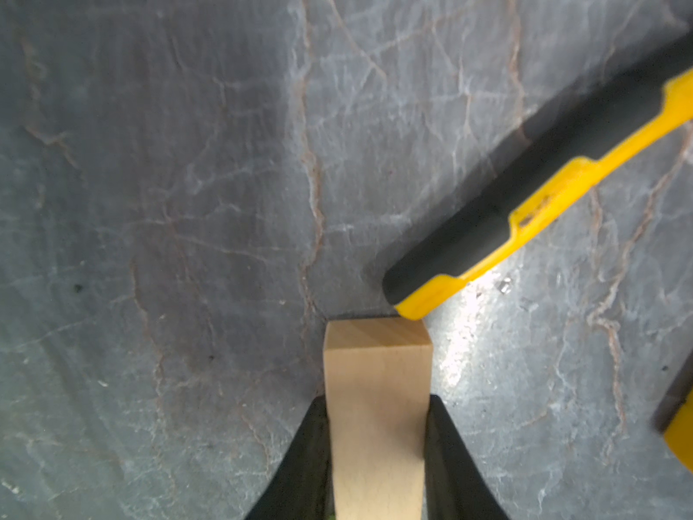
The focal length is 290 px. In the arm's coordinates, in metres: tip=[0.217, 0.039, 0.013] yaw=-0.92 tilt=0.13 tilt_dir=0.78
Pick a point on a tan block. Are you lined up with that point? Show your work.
Tan block: at (376, 362)
Where the gripper would land: (381, 419)
Error right in the image ~ -0.002 m
Error up in the image ~ 0.028 m
Image right, in the arm's axes = (cos(yaw), sin(yaw)) = (cos(-0.92), sin(-0.92)) = (0.606, -0.796)
Image up, in the arm's axes = (-sin(yaw), cos(yaw)) = (0.796, 0.606)
Move = error right * image right + error up * image up = -0.002 * (0.606, -0.796) + 0.028 * (0.796, 0.606) = (0.021, 0.019) m
New position = tip + move = (0.217, 0.039) + (0.021, 0.019) = (0.238, 0.058) m
Distance to move = sqrt(0.021**2 + 0.019**2) = 0.028 m
Lined up (within 0.02 m)? 0.028 >= 0.02, so no
